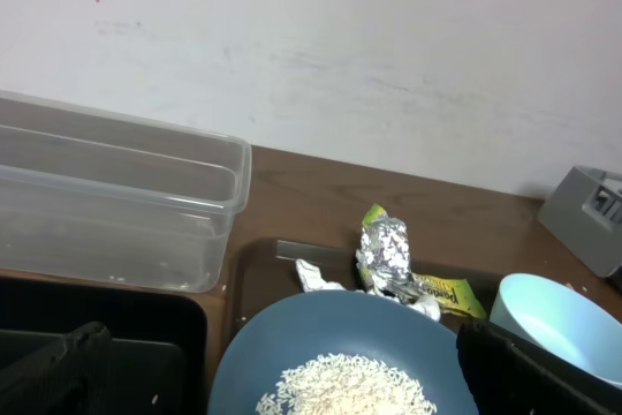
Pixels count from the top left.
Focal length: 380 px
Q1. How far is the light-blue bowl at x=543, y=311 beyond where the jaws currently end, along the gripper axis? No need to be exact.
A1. 8 inches

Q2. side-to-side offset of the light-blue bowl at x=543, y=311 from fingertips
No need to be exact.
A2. right by 10 inches

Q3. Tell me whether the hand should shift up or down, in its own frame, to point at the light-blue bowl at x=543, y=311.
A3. down

